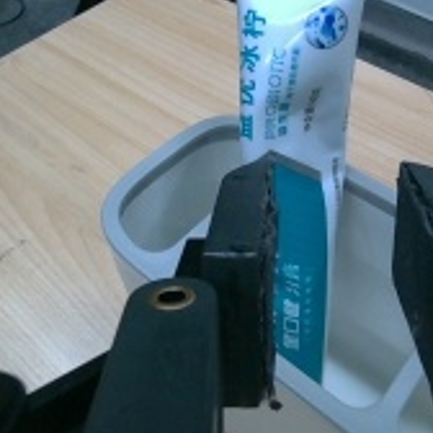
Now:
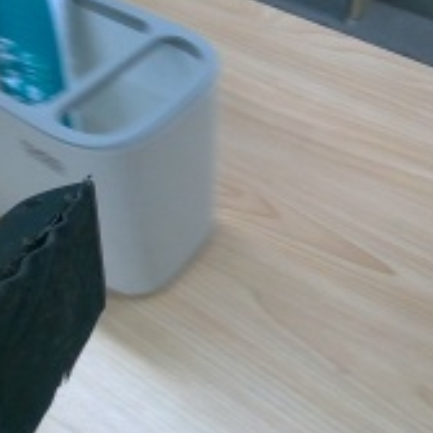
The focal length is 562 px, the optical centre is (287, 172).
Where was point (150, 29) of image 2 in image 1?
out of view
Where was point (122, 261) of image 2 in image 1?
out of view
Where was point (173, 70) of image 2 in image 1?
out of view
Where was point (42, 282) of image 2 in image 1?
on the gripper
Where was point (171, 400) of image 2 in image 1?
out of view
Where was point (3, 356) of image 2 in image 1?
on the gripper
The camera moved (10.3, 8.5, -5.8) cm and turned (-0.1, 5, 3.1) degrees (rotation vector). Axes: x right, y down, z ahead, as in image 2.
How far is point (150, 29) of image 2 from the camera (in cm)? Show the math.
In image 1: out of view, so can't triangulate
Depth ≈ 24.1 cm
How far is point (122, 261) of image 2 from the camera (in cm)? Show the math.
In image 1: out of view, so can't triangulate
Depth ≈ 25.2 cm
